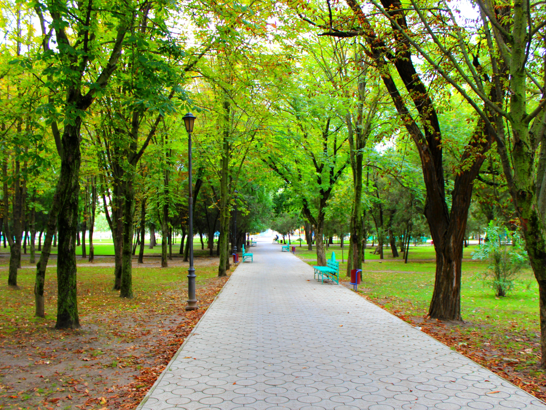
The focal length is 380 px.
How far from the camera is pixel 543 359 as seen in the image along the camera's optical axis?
16.9ft

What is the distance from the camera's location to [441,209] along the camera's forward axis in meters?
8.04

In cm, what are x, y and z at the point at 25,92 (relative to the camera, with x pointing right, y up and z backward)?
(-662, 300, -1032)

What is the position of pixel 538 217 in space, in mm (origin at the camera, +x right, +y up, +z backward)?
(3561, -172, -4929)

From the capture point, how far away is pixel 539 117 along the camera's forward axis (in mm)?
6090

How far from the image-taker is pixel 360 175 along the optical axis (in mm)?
16694

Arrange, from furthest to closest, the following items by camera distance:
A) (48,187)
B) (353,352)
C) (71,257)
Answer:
(48,187)
(71,257)
(353,352)

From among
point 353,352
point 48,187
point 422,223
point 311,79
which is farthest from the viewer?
point 422,223

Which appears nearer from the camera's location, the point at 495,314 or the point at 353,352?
the point at 353,352

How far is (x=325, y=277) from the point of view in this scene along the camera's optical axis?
18223 mm

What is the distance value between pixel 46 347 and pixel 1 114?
5680 mm

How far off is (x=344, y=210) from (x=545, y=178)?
16.7 meters

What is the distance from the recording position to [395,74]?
37.8 feet

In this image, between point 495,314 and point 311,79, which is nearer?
point 495,314

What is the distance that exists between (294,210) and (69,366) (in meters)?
20.8

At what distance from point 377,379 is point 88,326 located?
5938mm

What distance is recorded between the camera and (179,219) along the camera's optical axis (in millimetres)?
33474

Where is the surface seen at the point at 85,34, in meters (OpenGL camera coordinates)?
(-3.27, 2.98, -6.70)

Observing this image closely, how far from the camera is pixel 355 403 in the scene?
399 cm

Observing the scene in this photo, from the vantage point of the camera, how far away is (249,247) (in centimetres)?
5971

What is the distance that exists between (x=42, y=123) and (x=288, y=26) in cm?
732

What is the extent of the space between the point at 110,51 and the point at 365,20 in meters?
6.60

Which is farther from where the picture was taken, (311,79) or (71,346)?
(311,79)
